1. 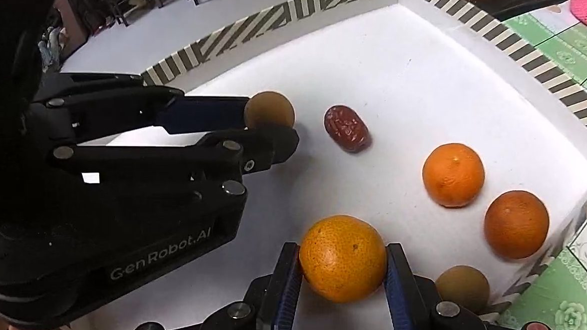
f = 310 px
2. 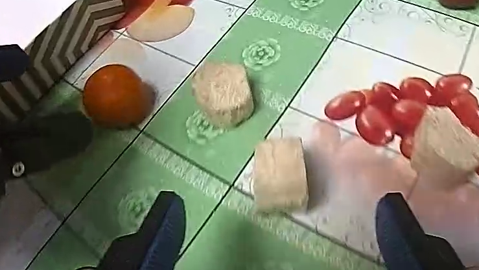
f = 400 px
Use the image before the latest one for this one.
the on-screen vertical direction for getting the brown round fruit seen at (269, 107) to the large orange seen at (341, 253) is down
